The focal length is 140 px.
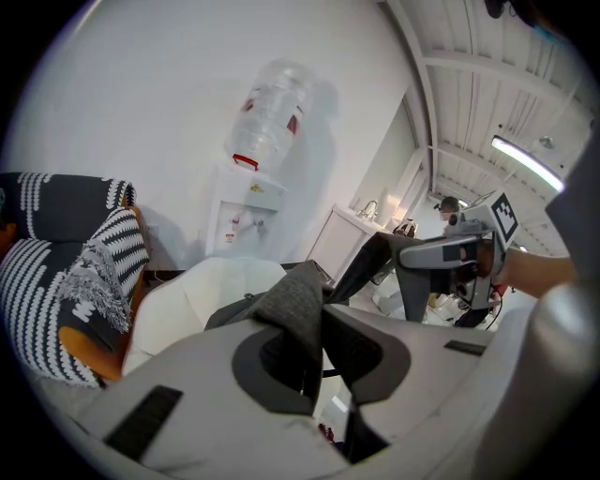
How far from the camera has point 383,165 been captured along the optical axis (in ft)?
5.790

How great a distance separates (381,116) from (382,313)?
6.941ft

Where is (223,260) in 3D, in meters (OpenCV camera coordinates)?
(-0.332, 0.095, 0.505)

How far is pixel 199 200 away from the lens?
0.633m

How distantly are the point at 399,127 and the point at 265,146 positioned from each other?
7.218 feet

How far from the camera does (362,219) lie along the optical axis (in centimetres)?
133.5

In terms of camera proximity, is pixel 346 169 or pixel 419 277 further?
pixel 346 169

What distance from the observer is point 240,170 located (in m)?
0.473

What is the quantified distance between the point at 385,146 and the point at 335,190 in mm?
1150

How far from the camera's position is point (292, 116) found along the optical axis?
0.440m

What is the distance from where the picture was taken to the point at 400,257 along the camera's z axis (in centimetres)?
15.6

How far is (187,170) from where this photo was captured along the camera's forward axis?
525mm

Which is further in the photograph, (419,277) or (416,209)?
(416,209)

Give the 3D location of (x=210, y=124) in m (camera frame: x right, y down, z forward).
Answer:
(-0.449, -0.518, 0.473)

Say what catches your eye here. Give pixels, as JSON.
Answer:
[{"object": "grey fabric strap", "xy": [298, 305]}]

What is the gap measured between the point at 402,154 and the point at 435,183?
2586mm

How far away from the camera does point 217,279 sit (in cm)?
46.4

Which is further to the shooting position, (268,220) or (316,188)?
(316,188)
